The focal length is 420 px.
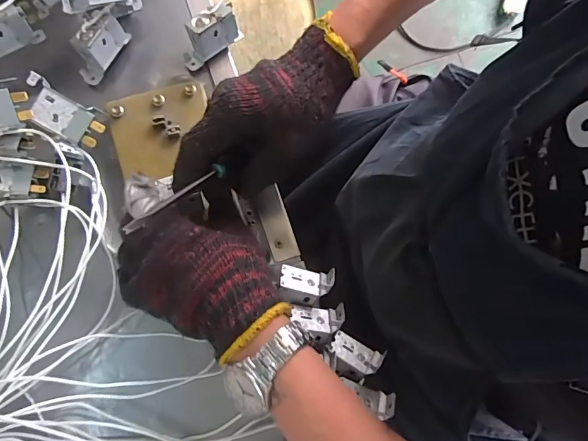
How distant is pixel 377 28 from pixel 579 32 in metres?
0.129

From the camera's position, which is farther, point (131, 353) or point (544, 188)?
point (131, 353)

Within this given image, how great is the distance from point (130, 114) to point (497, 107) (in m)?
0.317

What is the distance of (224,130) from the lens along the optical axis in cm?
28.7

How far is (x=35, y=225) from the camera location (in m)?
0.381

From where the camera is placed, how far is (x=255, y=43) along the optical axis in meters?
1.270

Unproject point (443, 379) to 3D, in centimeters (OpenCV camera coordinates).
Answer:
(13.1, 14.0, 37.5)

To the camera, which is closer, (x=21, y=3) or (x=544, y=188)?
(x=544, y=188)

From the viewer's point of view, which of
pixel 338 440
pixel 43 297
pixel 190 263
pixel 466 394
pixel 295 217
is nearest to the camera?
pixel 338 440

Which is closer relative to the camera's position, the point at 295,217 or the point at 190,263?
the point at 190,263

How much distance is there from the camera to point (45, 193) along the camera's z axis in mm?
342

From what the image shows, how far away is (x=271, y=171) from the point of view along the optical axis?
0.321m

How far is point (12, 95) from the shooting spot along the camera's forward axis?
0.305 m

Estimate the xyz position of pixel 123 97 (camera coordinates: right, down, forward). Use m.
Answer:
(-0.172, -0.124, 0.408)

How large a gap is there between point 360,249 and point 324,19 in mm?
210

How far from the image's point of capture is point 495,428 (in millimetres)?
389

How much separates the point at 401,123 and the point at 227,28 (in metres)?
0.202

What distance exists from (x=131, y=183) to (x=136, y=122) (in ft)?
0.360

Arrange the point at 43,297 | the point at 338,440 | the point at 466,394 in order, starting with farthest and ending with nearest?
the point at 466,394 > the point at 43,297 > the point at 338,440

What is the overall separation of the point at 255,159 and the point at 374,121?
0.697 ft

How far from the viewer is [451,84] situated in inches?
16.62

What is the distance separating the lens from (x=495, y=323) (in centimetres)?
26.7

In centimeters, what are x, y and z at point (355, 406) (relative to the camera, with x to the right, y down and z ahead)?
(3.6, 11.1, 25.1)
